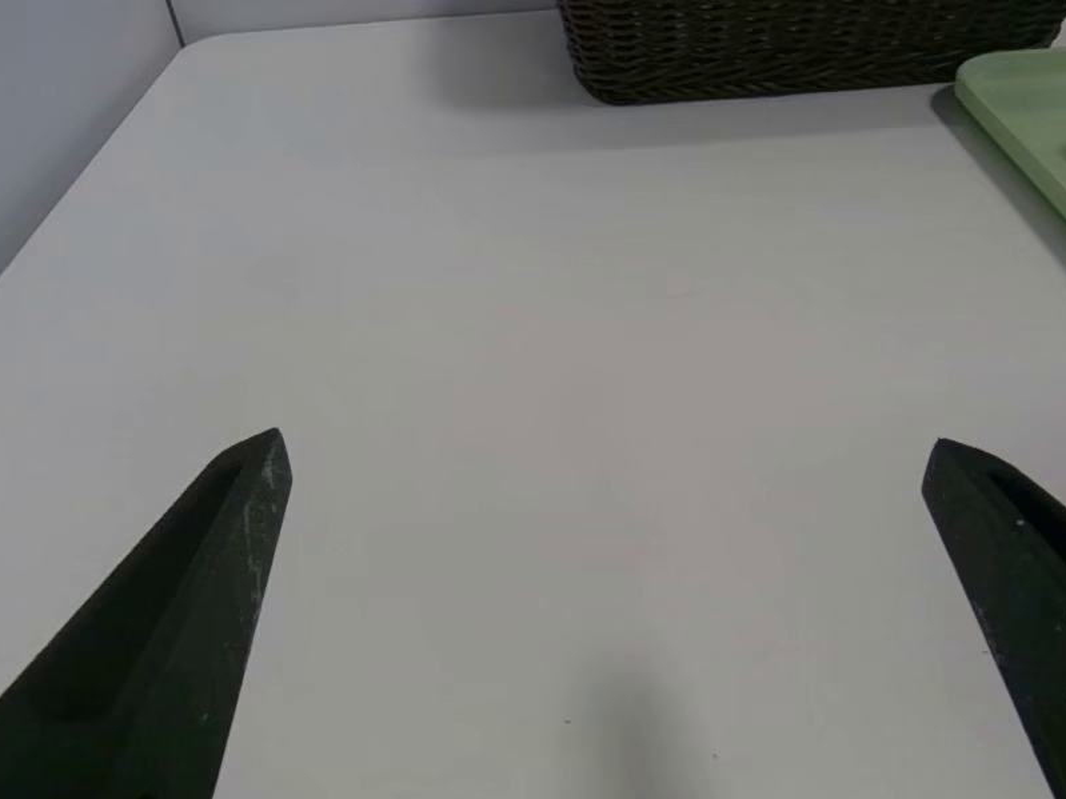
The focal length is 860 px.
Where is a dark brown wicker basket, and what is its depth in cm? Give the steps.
Pixel: (654, 48)
Endpoints: (570, 52), (989, 52)
Size in the image = 989 - 570 = 419 px
True size ≈ 20.6 cm
Depth = focal length * true size / size in the image = 860 * 20.6 / 419 = 42.3 cm
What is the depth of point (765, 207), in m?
0.351
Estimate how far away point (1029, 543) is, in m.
0.096
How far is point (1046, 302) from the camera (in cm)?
29.4
